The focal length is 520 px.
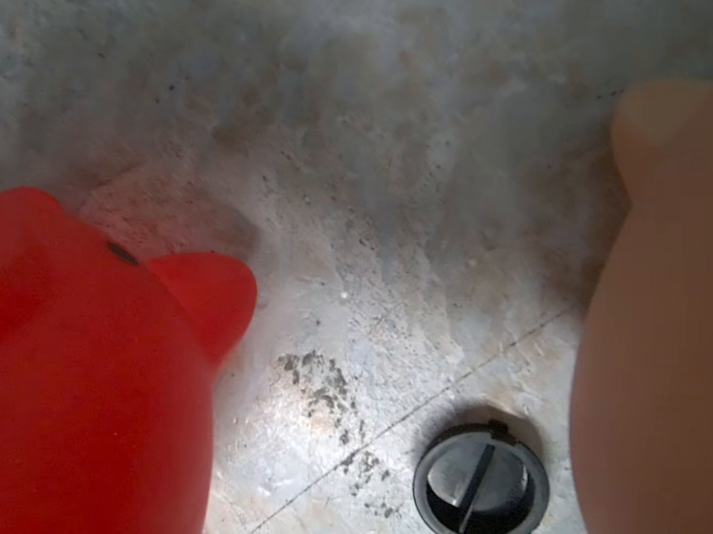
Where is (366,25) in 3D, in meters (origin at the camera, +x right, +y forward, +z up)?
(0.001, 0.128, 0.054)

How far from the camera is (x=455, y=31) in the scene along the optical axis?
0.422 feet

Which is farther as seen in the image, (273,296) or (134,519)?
(273,296)

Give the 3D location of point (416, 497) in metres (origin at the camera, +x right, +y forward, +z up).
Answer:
(0.016, 0.149, -0.061)

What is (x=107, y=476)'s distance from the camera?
2.83 inches

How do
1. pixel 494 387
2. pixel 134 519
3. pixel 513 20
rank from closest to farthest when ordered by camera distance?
pixel 134 519
pixel 513 20
pixel 494 387

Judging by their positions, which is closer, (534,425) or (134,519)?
(134,519)

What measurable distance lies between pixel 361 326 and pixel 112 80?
0.09 m

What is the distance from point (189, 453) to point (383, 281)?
71mm

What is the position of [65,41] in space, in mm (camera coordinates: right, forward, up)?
(-77, 128, 56)

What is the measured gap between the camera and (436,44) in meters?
0.13

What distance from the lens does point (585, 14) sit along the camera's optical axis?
0.420 feet

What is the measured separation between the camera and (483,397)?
150 mm

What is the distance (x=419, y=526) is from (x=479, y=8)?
0.439ft

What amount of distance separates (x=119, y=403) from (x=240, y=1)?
3.77 inches

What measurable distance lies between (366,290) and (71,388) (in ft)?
0.28

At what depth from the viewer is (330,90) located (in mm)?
131

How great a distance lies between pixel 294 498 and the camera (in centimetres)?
15.9

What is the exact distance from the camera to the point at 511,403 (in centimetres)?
15.1

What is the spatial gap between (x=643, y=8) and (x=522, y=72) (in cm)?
2.7

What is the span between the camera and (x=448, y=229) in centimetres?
13.9

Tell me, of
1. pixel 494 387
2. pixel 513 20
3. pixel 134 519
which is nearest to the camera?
pixel 134 519

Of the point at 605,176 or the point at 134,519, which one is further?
the point at 605,176
